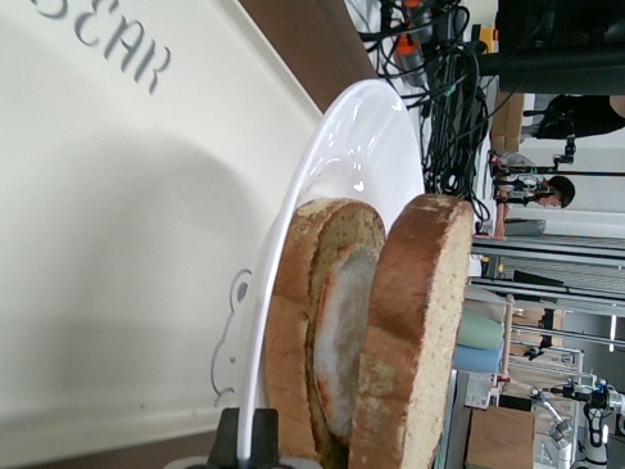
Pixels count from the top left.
**Question:** depth from camera for the surface at x=21, y=397
(Unit: inches)
**Answer:** approx. 7.7 inches

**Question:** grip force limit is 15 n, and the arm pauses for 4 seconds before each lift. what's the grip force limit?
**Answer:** 15 n

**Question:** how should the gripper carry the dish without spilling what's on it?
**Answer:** grip the rim firmly and keep it level while moving slowly so nothing slides off.

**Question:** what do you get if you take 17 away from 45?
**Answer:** 45 minus 17 is 28.

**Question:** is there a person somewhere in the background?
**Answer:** yes, someone with dark hair is in the background.

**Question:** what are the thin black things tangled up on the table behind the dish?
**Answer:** they're a bunch of cables.

